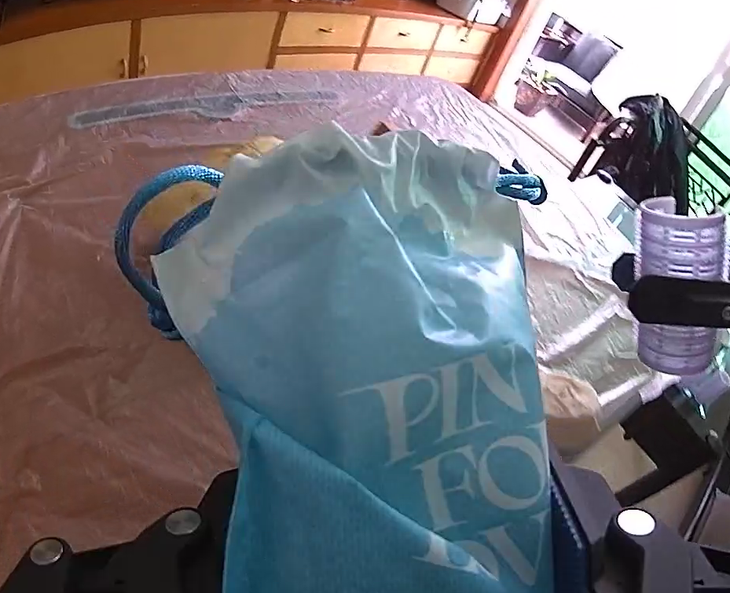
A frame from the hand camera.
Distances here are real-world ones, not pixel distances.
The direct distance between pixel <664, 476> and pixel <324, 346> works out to 0.933 m.
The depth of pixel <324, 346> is 0.081 m.
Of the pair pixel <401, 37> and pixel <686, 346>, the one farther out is pixel <401, 37>.
